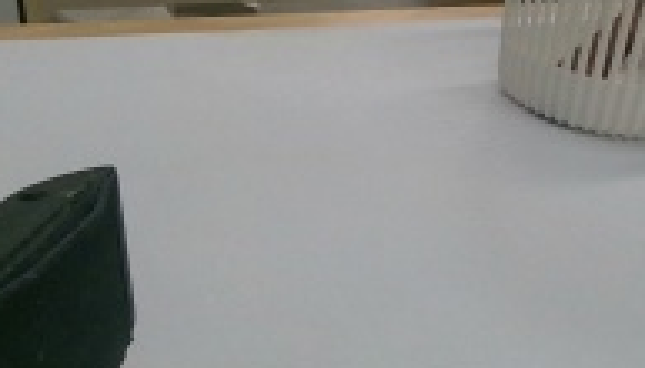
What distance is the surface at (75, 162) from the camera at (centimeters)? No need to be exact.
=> It's 32cm away.
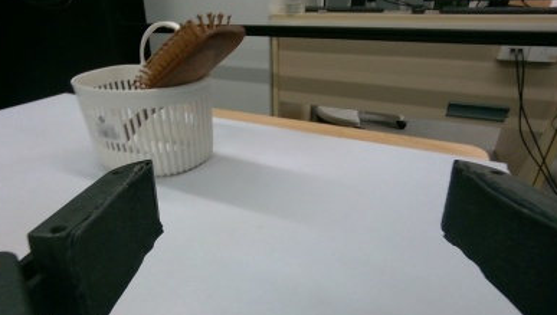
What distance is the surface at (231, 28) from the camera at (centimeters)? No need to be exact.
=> It's 29cm away.
